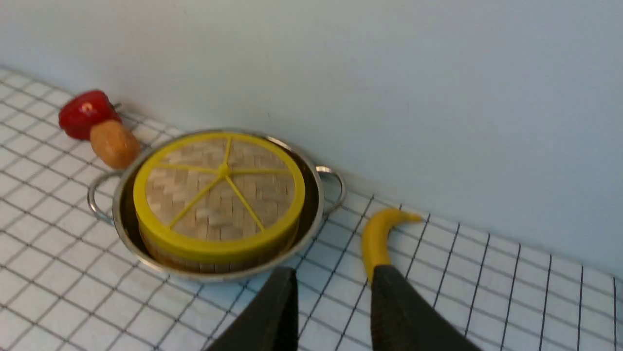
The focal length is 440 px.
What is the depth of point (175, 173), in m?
0.586
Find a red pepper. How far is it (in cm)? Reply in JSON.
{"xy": [89, 110], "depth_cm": 71.1}
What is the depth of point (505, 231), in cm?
68.6
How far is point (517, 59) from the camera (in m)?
0.504
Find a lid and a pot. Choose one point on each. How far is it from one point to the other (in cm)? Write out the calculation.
Lid: at (219, 185), depth ≈ 57.1 cm
Pot: at (124, 220), depth ≈ 57.4 cm
Difference in the image plane ≈ 13.1 cm
Depth difference = 57.4 - 57.1 = 0.3 cm
Total distance = sqrt(difference in the image plane^2 + depth difference^2) = sqrt(13.1^2 + 0.3^2) = 13.1 cm
